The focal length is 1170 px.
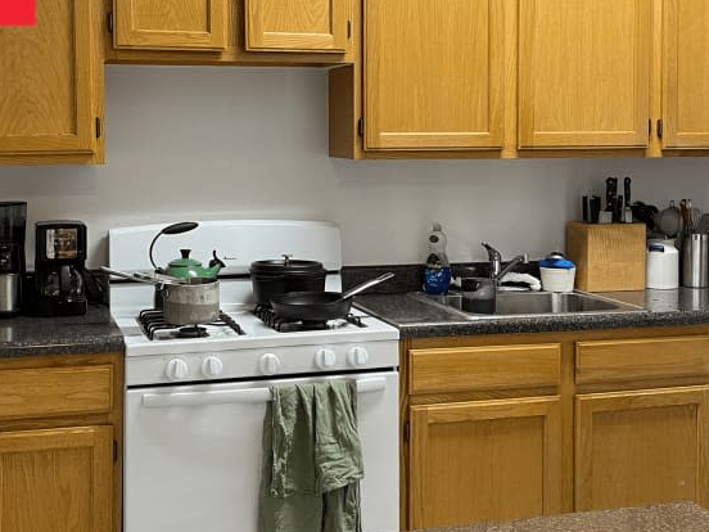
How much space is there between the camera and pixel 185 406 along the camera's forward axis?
309 centimetres

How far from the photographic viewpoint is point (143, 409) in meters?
3.06

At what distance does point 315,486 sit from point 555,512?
0.77 metres

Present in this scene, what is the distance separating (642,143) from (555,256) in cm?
48

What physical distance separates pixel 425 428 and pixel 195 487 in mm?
667

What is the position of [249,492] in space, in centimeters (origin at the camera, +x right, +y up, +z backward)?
(-28, -62, -316)

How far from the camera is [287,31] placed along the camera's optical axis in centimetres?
340

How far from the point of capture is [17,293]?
3.36 m

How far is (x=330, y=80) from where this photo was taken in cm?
379

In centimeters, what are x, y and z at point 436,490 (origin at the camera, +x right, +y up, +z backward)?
(23, -64, -333)

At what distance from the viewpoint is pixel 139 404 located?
306 centimetres

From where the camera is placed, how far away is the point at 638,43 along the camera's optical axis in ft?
12.4

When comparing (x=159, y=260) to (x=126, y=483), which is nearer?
(x=126, y=483)

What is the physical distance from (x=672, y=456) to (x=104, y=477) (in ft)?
5.54

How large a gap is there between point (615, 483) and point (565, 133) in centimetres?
110

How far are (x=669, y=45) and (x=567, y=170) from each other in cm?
55

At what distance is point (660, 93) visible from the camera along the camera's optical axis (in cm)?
381

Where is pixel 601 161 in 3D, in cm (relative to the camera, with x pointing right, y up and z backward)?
(86, 36, -409)

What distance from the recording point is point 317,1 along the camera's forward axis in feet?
11.2
